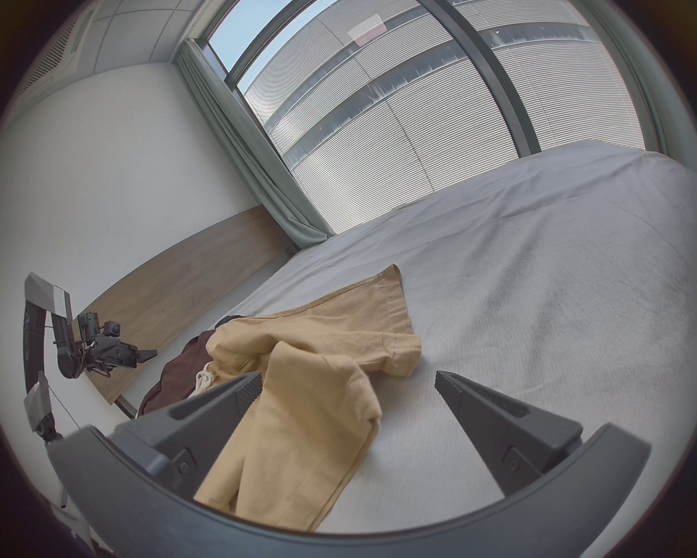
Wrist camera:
The camera's distance to pixel column 387, row 348 comes out to 143 millimetres.
Looking at pixel column 433, row 317 and pixel column 467, row 189, what sits nearer the lens is pixel column 433, row 317.
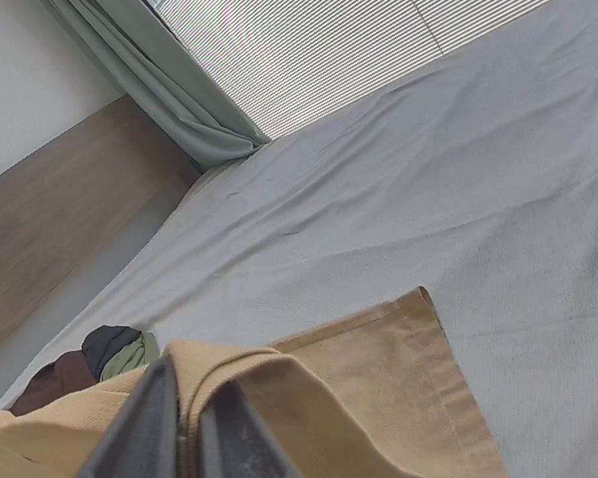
The camera's distance to pixel column 68, row 35 comes out to 1005 millimetres.
Looking at pixel column 96, row 293 and pixel column 456, row 409, what sits nearer the lens is pixel column 456, row 409.
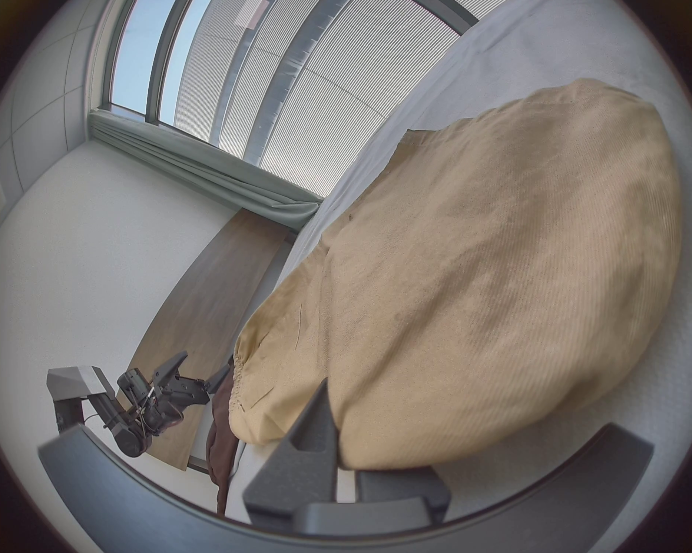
The camera's distance to pixel column 184, row 216 comes out to 972 millimetres.
Looking at pixel column 196, row 245 and pixel column 371, row 157, what sits nearer the lens is pixel column 371, row 157.
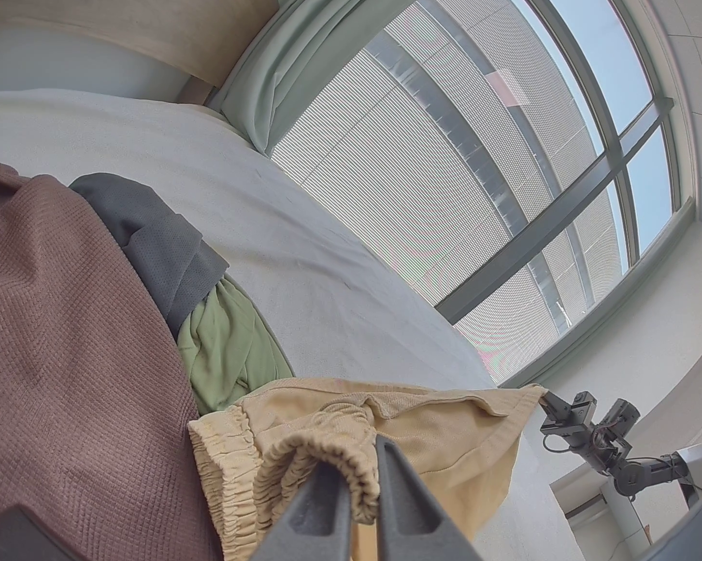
The camera's distance to pixel column 411, row 278 comes out to 1411 millimetres.
Looking at pixel column 220, row 126 and pixel column 386, row 203, what sits nearer the lens is pixel column 220, row 126.
